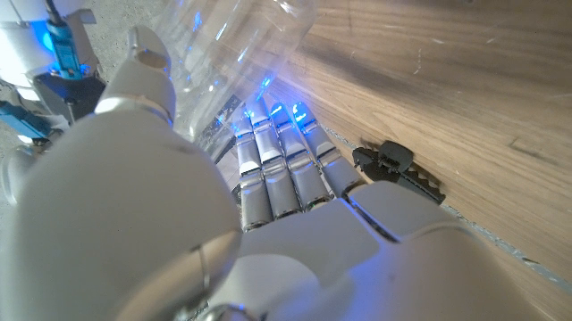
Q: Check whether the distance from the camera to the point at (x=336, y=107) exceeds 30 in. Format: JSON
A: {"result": false}
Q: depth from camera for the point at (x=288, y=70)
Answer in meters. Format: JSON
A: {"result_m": 0.301}
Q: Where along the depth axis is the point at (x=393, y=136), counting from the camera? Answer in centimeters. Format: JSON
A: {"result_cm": 21.4}
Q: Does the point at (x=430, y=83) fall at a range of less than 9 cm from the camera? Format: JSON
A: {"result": false}
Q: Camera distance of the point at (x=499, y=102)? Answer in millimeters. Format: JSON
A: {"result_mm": 114}
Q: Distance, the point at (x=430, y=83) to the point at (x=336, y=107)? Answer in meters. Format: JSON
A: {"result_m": 0.131}
